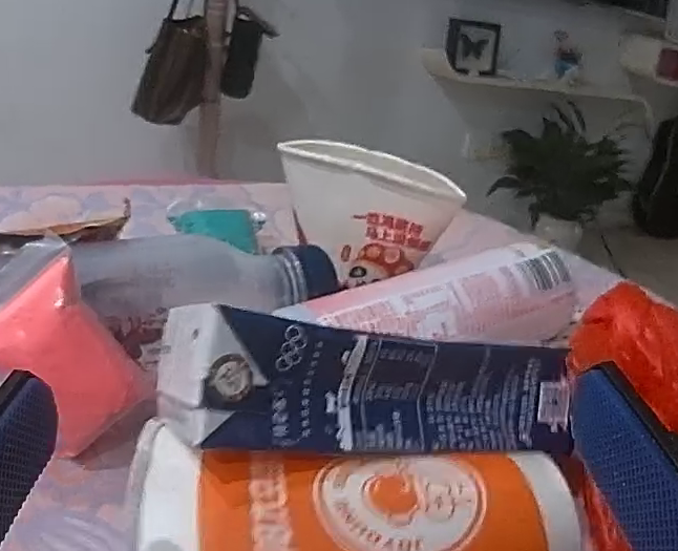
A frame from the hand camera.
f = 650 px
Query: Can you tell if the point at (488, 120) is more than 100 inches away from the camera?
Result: nope
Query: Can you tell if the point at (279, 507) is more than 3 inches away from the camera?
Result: yep
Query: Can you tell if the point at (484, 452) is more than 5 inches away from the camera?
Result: yep
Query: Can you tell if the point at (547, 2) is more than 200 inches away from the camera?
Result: nope
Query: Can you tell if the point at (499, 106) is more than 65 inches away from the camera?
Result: yep
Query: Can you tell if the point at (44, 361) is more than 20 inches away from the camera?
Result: nope
